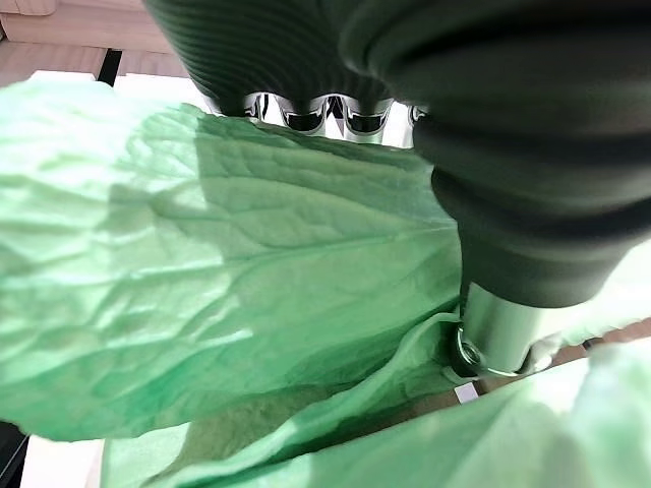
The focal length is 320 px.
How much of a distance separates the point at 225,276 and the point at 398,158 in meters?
0.064

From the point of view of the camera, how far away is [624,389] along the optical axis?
11.4cm

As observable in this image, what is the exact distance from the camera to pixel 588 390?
0.114 meters

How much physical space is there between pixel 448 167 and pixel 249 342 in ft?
0.202

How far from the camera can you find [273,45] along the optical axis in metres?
0.064

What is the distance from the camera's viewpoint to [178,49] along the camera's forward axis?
7.1cm

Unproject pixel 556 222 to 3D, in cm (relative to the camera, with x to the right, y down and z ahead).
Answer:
(4.0, -0.7, 5.6)

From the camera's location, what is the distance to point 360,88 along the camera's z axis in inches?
3.21

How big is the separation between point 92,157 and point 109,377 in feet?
0.164

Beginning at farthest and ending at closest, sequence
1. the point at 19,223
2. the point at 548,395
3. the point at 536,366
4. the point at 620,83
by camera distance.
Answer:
the point at 548,395, the point at 536,366, the point at 19,223, the point at 620,83

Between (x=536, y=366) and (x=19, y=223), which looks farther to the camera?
(x=536, y=366)

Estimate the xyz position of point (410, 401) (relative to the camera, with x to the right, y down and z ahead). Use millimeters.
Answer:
(25, 44, 103)

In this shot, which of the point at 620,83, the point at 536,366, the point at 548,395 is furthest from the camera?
the point at 548,395

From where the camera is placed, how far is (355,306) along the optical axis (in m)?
0.089

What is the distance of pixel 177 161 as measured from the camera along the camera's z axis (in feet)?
0.272

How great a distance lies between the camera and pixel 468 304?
0.084m

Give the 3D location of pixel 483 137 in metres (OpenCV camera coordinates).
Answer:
(0.025, -0.021, 0.052)

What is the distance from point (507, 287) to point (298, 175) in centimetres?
6.1

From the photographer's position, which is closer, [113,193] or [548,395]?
[113,193]

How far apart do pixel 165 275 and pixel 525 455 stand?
117 millimetres

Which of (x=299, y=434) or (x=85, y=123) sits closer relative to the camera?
(x=85, y=123)

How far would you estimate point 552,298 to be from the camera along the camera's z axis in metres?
0.070

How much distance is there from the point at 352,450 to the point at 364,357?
0.027 meters
